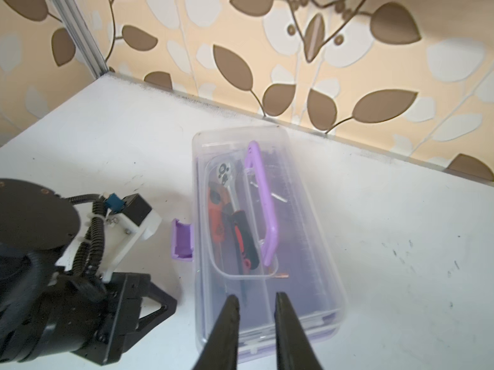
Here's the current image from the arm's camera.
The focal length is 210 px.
How much lateral travel brings the tool tip in line with the purple latch near [182, 240]? A rough figure will do.
10 cm left
